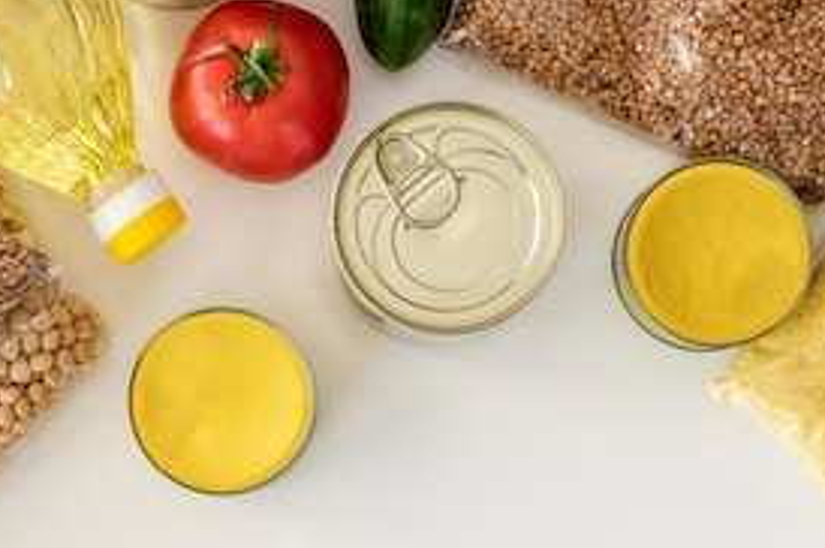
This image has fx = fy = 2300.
camera range to the red tomato	30.5 inches.
measured depth of the spot at (317, 489)	32.5 inches.
the spot at (76, 43) depth from viewpoint	30.8 inches.
the spot at (483, 432) to the red tomato at pixel (260, 88) straight line	5.8 inches.
the spot at (432, 25) z-depth	31.7 inches.
real distance the spot at (432, 25) to the spot at (76, 43)	4.9 inches.
depth of the spot at (483, 432)	32.4 inches.
